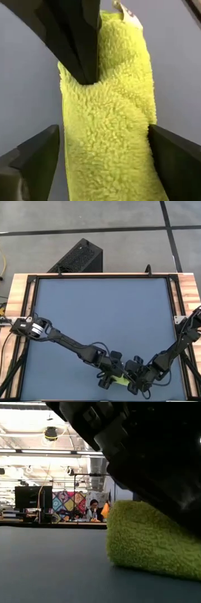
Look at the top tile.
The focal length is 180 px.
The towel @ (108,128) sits 0.010 m from the gripper's fingertips.
